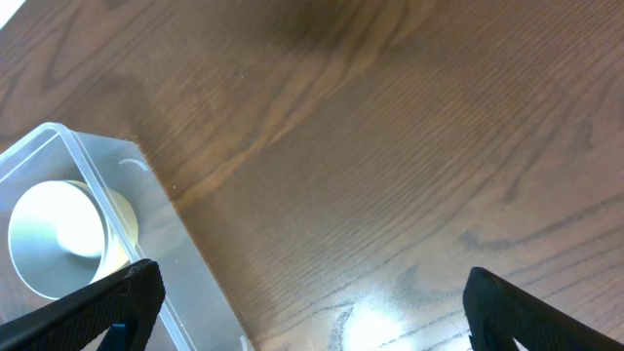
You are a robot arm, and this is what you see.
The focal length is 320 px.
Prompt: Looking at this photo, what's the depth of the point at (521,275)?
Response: 0.282 meters

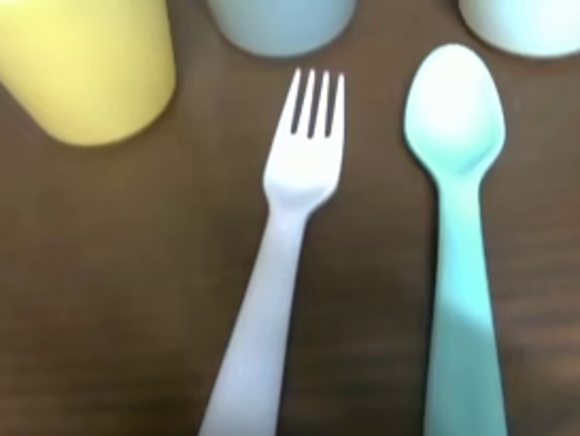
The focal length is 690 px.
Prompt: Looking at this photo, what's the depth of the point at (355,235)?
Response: 0.228 meters

